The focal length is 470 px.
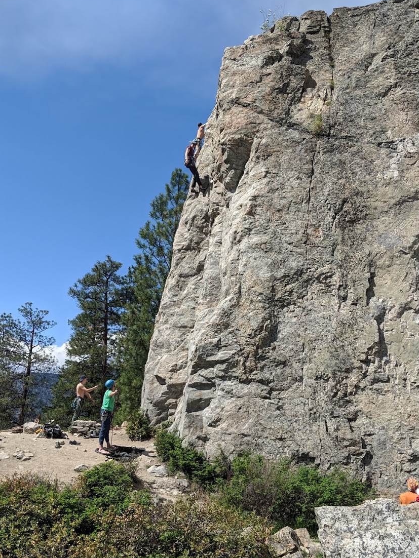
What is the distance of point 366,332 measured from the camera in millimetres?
10876

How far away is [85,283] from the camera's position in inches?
1007

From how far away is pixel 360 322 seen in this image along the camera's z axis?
11010mm

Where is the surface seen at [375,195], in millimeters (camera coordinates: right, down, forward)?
(4337, -2192, 12162)

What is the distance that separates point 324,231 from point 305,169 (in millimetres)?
1974

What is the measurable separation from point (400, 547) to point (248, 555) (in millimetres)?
2159

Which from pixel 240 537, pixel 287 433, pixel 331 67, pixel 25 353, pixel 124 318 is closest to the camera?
pixel 240 537

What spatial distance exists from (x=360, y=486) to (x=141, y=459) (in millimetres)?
5210

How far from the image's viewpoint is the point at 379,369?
10553 millimetres

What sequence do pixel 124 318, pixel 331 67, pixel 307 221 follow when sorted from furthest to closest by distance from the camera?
1. pixel 124 318
2. pixel 331 67
3. pixel 307 221

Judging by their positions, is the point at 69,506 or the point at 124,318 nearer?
the point at 69,506

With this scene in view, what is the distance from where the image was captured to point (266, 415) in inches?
415

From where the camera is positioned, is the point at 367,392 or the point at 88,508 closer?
the point at 88,508

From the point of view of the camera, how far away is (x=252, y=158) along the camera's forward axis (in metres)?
13.8

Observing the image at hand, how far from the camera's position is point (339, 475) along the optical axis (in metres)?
9.46

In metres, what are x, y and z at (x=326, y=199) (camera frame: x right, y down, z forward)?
(3.11, -2.10, 12.38)

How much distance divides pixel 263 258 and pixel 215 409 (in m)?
3.97

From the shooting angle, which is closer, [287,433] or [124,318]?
[287,433]

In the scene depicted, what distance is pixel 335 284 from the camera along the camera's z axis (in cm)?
1150

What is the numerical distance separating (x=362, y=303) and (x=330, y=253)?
1.52 meters

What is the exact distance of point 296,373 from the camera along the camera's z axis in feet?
35.6

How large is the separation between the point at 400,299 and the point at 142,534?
7.74 metres

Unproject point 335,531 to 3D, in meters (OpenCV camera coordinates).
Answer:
(1.89, 3.78, 6.87)
